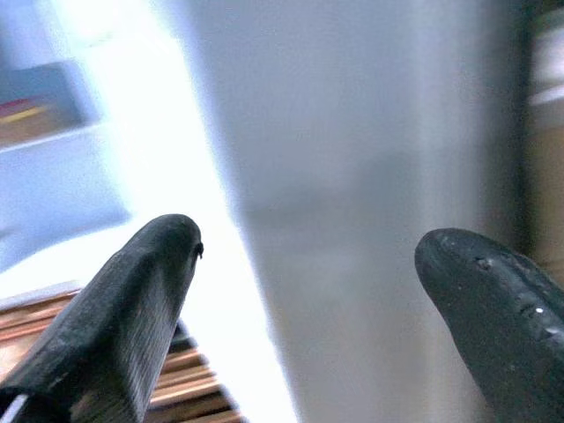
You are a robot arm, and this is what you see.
So how far away from us is the surface at (520, 263) in this picture (centimetres)? Just the number.
6.9
i need the depth for the surface at (542, 293)
Give it in centimetres. Just the number.
6.2
Along the viewing direction, how far away is the surface at (90, 287) (centimetres)? Just the number.
6.5
Need to know if the surface at (105, 327) is further from the camera than the surface at (171, 220).
no
how far apart the surface at (171, 220) and the surface at (150, 382)
Give it in centimetres. Just the number.
3.8
what depth is the surface at (150, 382) at
Give it in centimetres. Just the number.
7.4
Distance of the surface at (135, 354) from the lens (centimetres)? Just the number.
6.4
Quick check: how far is the surface at (135, 354) from the surface at (90, 287) (centimetres)? Just the number.
1.5
